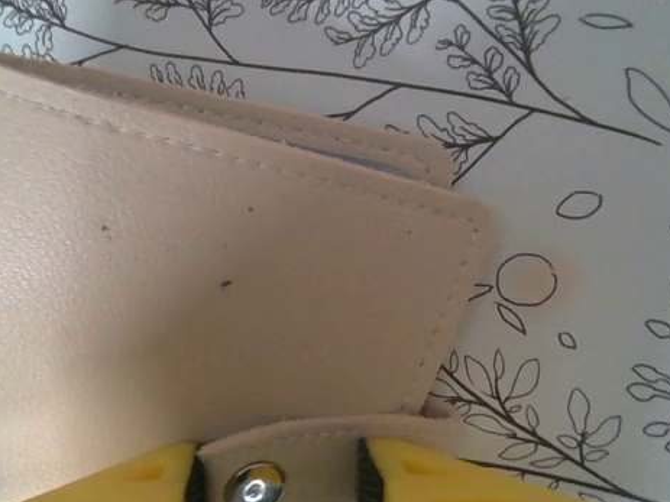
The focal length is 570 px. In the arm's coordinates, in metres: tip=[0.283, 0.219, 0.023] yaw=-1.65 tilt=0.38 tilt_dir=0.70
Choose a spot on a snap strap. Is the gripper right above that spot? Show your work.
Snap strap: at (288, 476)
Spot straight below the gripper: (284, 466)
Offset right in the picture ≈ 0.002 m
Offset up in the picture ≈ 0.001 m
Picture right, in the arm's axes = (cos(yaw), sin(yaw)) = (cos(-1.65), sin(-1.65)) = (-0.079, -0.997)
Picture up, in the arm's axes = (-sin(yaw), cos(yaw)) = (0.997, -0.079)
Move = offset right × picture right + offset up × picture up = 0.002 × (-0.079, -0.997) + 0.001 × (0.997, -0.079) = (0.001, -0.002) m
New position = tip + move = (0.283, 0.219) + (0.001, -0.002) = (0.284, 0.217) m
Length of the move = √(0.001² + (-0.002)²) = 0.002 m
Lined up (within 0.02 m)? 0.002 < 0.02, so yes
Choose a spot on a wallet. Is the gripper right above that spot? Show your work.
Wallet: at (171, 266)
Spot straight below the gripper: (284, 466)
Offset right in the picture ≈ -0.013 m
Offset up in the picture ≈ 0.035 m
Picture right, in the arm's axes = (cos(yaw), sin(yaw)) = (cos(-1.65), sin(-1.65)) = (-0.079, -0.997)
Picture up, in the arm's axes = (-sin(yaw), cos(yaw)) = (0.997, -0.079)
Move = offset right × picture right + offset up × picture up = -0.013 × (-0.079, -0.997) + 0.035 × (0.997, -0.079) = (0.036, 0.010) m
New position = tip + move = (0.283, 0.219) + (0.036, 0.010) = (0.319, 0.229) m
Length of the move = √(0.036² + 0.010²) = 0.037 m
Lined up (within 0.02 m)? 0.037 ≥ 0.02, so no
